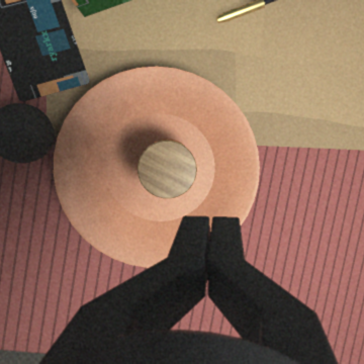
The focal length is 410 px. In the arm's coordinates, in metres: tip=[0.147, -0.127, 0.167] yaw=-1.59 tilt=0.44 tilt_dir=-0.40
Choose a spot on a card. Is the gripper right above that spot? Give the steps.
Card: pixel (36, 46)
Where the gripper would land: (190, 184)
Gap right in the image ≈ -0.114 m
Gap up in the image ≈ 0.098 m
Image right, in the arm's axes = (cos(yaw), sin(yaw)) = (cos(-1.59), sin(-1.59)) = (-0.019, -1.000)
Image up, in the arm's axes = (-sin(yaw), cos(yaw)) = (1.000, -0.019)
Move = gap right × image right + gap up × image up = -0.114 × (-0.019, -1.000) + 0.098 × (1.000, -0.019) = (0.100, 0.112) m
Target = tip + move = (0.147, -0.127) + (0.100, 0.112) = (0.247, -0.015) m
Length of the move = √(0.100² + 0.112²) = 0.150 m
Lined up (within 0.02 m)? 0.150 ≥ 0.02, so no
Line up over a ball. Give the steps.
Ball: pixel (20, 132)
Where the gripper would land: (190, 184)
Gap right in the image ≈ -0.114 m
Gap up in the image ≈ 0.033 m
Image right, in the arm's axes = (cos(yaw), sin(yaw)) = (cos(-1.59), sin(-1.59)) = (-0.019, -1.000)
Image up, in the arm's axes = (-sin(yaw), cos(yaw)) = (1.000, -0.019)
Move = gap right × image right + gap up × image up = -0.114 × (-0.019, -1.000) + 0.033 × (1.000, -0.019) = (0.035, 0.113) m
Target = tip + move = (0.147, -0.127) + (0.035, 0.113) = (0.182, -0.014) m
Length of the move = √(0.035² + 0.113²) = 0.118 m
Lined up before the move (within 0.02 m)? 0.118 ≥ 0.02, so no
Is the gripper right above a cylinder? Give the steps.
Cylinder: pixel (167, 169)
Where the gripper would land: (190, 184)
Gap right in the image ≈ -0.016 m
Gap up in the image ≈ 0.011 m
Image right, in the arm's axes = (cos(yaw), sin(yaw)) = (cos(-1.59), sin(-1.59)) = (-0.019, -1.000)
Image up, in the arm's axes = (-sin(yaw), cos(yaw)) = (1.000, -0.019)
Move = gap right × image right + gap up × image up = -0.016 × (-0.019, -1.000) + 0.011 × (1.000, -0.019) = (0.011, 0.016) m
Target = tip + move = (0.147, -0.127) + (0.011, 0.016) = (0.158, -0.111) m
Length of the move = √(0.011² + 0.016²) = 0.019 m
Lined up (within 0.02 m)? 0.019 < 0.02, so yes
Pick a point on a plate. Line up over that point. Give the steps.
Plate: pixel (118, 142)
Where the gripper would land: (190, 184)
Gap right in the image ≈ -0.055 m
Gap up in the image ≈ 0.027 m
Image right, in the arm's axes = (cos(yaw), sin(yaw)) = (cos(-1.59), sin(-1.59)) = (-0.019, -1.000)
Image up, in the arm's axes = (-sin(yaw), cos(yaw)) = (1.000, -0.019)
Move = gap right × image right + gap up × image up = -0.055 × (-0.019, -1.000) + 0.027 × (1.000, -0.019) = (0.028, 0.054) m
Target = tip + move = (0.147, -0.127) + (0.028, 0.054) = (0.175, -0.073) m
Length of the move = √(0.028² + 0.054²) = 0.061 m
Lined up before the move (within 0.02 m)? 0.061 ≥ 0.02, so no
